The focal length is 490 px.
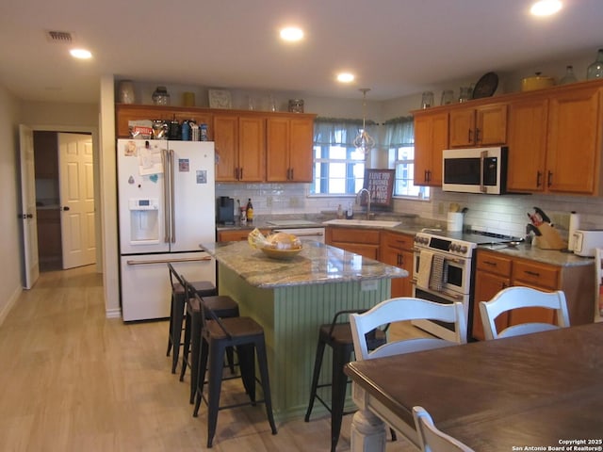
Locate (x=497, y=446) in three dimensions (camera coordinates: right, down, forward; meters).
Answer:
(0.45, 0.51, 1.13)

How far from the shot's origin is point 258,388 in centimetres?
316

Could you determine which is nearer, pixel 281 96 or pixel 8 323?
pixel 8 323

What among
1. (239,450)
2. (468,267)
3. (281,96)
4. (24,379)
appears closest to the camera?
(239,450)

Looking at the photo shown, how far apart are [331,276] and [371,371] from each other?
1196 mm

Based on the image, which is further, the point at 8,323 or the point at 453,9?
the point at 8,323

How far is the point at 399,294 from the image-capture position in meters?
5.14

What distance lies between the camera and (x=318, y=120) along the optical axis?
6.07 meters

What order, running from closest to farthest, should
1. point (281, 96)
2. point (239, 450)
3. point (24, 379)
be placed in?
1. point (239, 450)
2. point (24, 379)
3. point (281, 96)

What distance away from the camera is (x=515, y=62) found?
4137mm

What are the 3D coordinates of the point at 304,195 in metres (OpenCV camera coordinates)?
(0.04, -0.38, 6.12)

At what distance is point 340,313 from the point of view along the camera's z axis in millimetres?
2477

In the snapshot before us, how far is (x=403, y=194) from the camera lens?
613 cm

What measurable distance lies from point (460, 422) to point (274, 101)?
4768 millimetres

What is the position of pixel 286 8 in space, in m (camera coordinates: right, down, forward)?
(-0.08, -1.23, 2.79)

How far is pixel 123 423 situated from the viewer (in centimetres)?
288

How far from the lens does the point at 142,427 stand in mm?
2844

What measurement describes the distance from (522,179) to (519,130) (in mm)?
404

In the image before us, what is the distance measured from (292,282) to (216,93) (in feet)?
10.8

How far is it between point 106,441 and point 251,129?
3513mm

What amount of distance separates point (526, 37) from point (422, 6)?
1.06 m

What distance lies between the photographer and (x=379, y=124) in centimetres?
641
